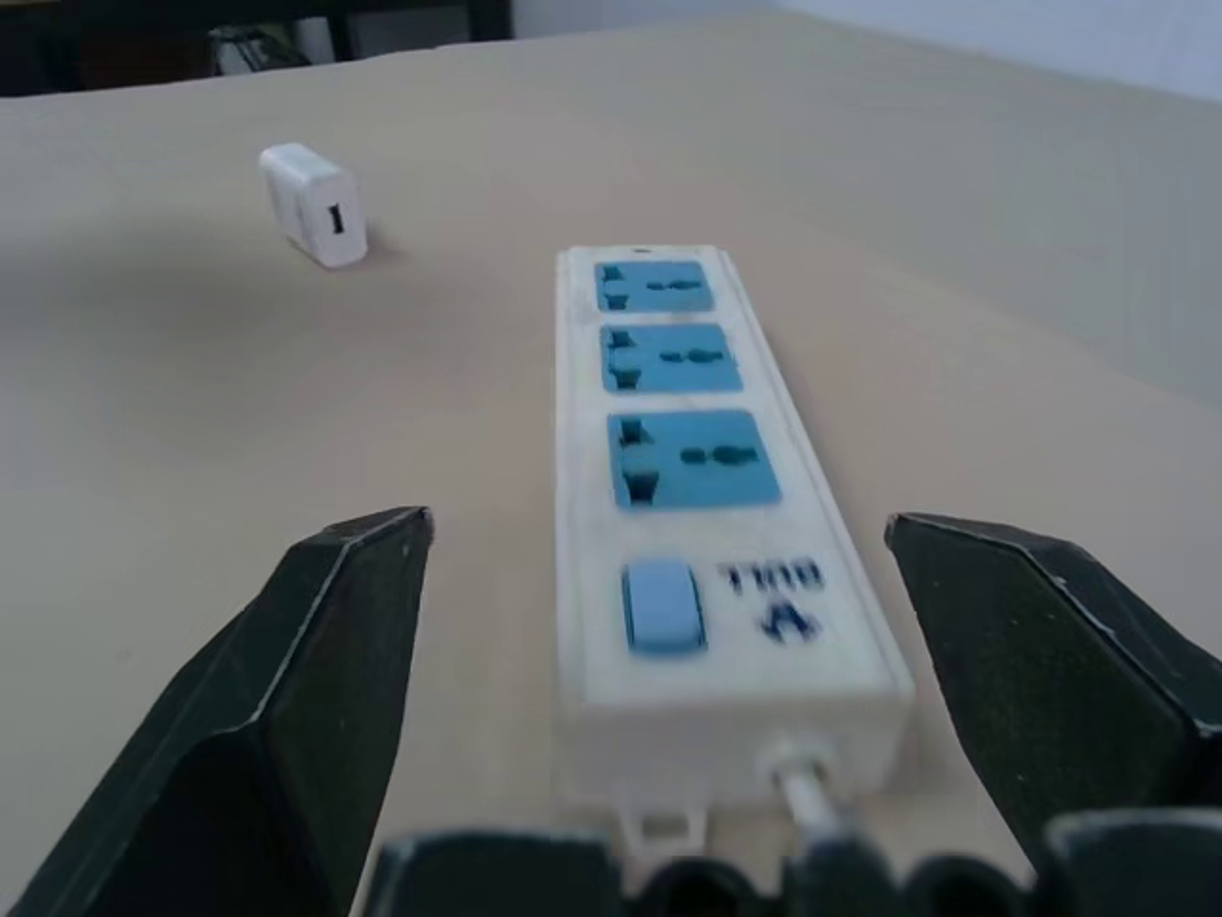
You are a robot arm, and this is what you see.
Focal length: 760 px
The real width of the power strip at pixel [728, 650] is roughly 6 centimetres.
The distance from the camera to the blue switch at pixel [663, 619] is 12 centimetres.
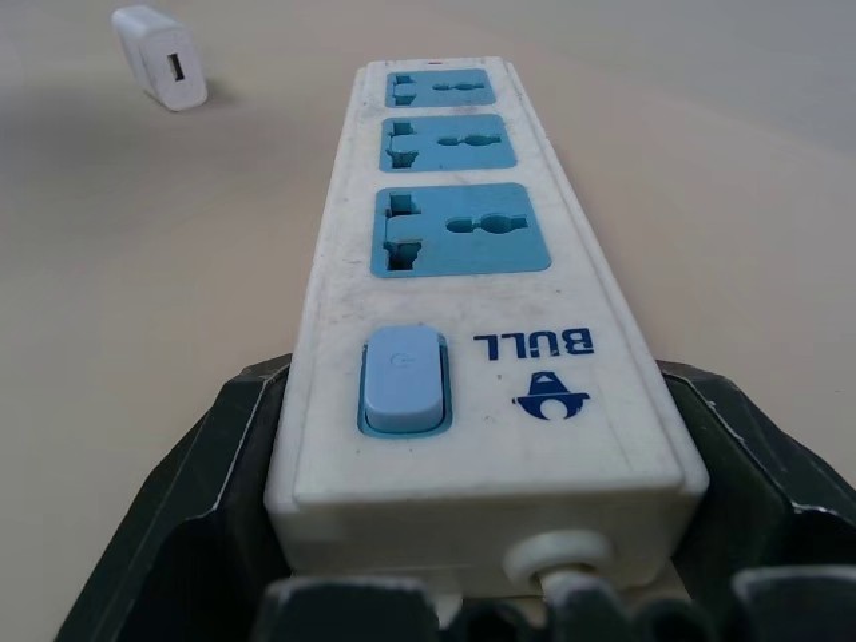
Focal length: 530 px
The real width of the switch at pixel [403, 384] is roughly 1 centimetre.
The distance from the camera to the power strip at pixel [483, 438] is 7 centimetres.
